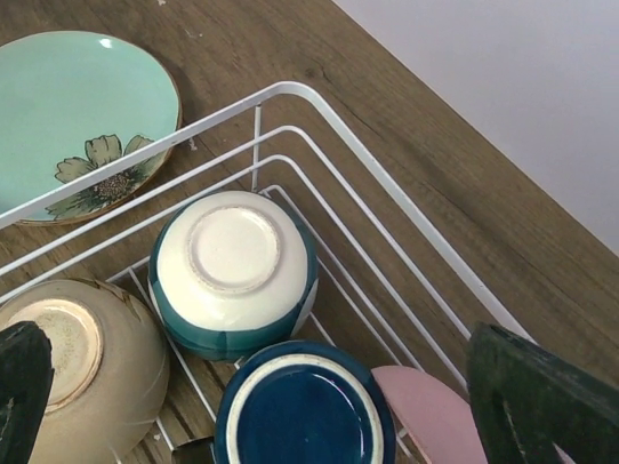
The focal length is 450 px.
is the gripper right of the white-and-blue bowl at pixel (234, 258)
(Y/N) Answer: Y
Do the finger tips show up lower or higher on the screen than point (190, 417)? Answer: The finger tips are higher in the photo.
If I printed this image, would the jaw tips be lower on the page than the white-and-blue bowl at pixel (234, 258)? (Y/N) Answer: Y.
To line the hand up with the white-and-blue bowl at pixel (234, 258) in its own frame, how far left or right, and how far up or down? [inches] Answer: Move 0.5 in left and 3.1 in down.
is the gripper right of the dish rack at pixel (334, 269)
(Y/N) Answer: N
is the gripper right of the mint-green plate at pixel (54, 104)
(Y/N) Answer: Y
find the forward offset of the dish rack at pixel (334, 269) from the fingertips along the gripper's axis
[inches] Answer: That'd be 8.7 in.
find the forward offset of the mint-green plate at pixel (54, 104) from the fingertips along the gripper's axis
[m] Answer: 0.315 m.
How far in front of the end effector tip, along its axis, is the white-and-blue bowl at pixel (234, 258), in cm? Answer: About 15.0 cm along the axis.
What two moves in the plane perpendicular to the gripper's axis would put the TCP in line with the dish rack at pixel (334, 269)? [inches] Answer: Shift 2.4 in right and 5.3 in down.
